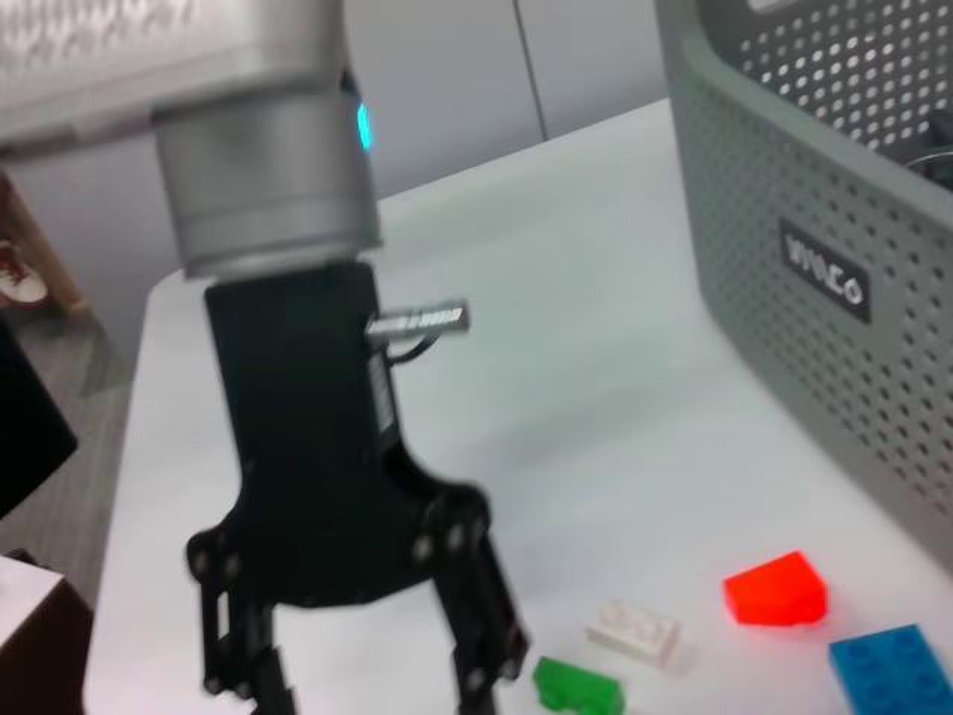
### If the wrist turned the camera away from the red block at <782, 592>, would it be turning right or left?
a: left b: right
a

### From the camera's view, which side of the blue block at <888, 671> faces away from the small white block at <620, 626>, left or right, so a sideways reach there won't hit the small white block at <620, 626>?
a: right b: left
a

### For the blue block at <888, 671> to have a larger x coordinate than the small white block at <620, 626>, which way must the x-axis increase across the image: right or left?
a: left b: right
b

### Sweeping the green block at <568, 688> farther from the red block at <782, 592>: fingers go on which side of the green block at <568, 688>, left or right, in the camera view?
a: left b: right
b

